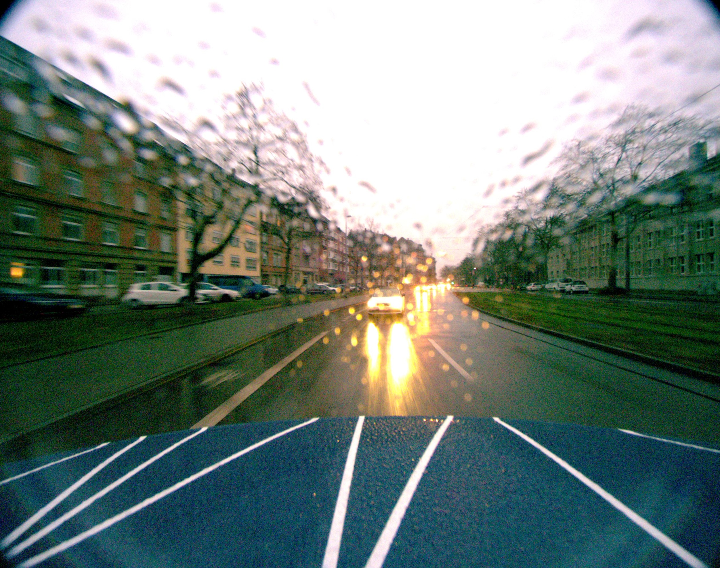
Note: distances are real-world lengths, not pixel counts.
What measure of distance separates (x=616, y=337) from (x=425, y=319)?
6.45 meters

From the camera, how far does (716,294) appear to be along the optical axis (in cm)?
2010

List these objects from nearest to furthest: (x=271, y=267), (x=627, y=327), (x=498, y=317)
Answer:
(x=627, y=327)
(x=498, y=317)
(x=271, y=267)

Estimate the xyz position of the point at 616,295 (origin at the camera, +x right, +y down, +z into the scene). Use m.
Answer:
(23.91, 1.06, 24.16)

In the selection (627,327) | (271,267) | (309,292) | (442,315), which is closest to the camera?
(627,327)

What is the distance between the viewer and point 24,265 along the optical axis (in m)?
19.0

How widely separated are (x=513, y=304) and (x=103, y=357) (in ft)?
60.0

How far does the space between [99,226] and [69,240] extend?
226 cm

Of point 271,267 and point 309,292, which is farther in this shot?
point 271,267

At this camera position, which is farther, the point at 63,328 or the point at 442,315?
the point at 442,315

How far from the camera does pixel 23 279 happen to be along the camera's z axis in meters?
18.0

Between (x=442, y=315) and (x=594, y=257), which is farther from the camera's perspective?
(x=594, y=257)

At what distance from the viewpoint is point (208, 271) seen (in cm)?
3143

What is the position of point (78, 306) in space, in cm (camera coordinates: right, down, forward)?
(-1038, 83, 977)

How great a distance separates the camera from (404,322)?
1128cm

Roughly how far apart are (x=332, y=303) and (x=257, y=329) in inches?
456

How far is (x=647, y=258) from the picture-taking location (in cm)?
3386

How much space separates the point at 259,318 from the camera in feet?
39.8

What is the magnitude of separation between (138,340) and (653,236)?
50.9 metres

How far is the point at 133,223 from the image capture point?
2384cm

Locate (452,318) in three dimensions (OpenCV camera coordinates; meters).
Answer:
(4.17, 1.57, 11.72)

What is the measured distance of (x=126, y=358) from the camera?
19.3 feet

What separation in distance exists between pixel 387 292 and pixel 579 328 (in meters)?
7.65
